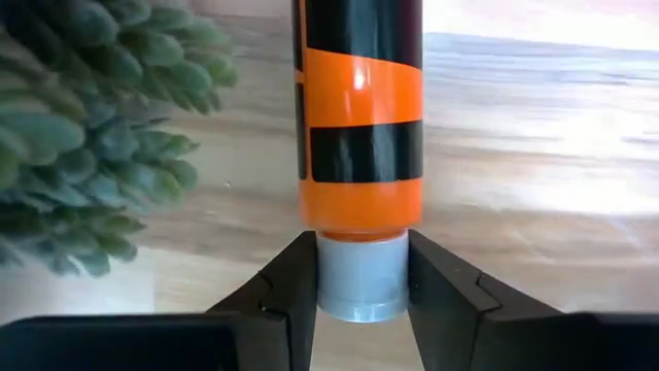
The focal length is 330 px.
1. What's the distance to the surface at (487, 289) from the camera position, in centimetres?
6.6 centimetres
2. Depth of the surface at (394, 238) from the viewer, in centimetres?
8.6 centimetres
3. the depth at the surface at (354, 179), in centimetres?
8.0 centimetres
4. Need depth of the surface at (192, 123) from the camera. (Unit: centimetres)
12.3 centimetres
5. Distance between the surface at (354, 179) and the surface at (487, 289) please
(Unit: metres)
0.037 metres
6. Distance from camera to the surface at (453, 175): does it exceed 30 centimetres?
no
